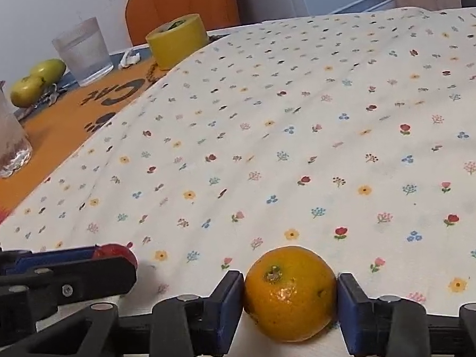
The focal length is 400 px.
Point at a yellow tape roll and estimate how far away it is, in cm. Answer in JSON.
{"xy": [175, 40], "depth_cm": 46.8}
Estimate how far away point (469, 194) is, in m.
0.191
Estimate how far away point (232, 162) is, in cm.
27.4
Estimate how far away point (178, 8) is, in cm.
106.7
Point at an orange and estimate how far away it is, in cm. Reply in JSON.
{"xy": [290, 287], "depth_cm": 12.8}
